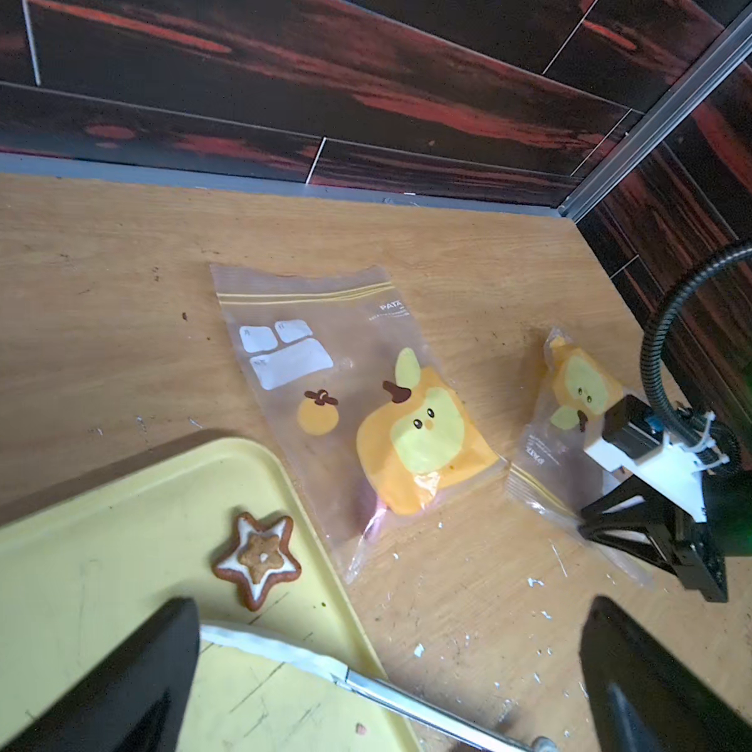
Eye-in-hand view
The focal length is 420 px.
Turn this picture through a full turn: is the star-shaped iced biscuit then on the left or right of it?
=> Left
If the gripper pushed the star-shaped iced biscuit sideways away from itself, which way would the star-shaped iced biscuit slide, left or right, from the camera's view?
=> Left
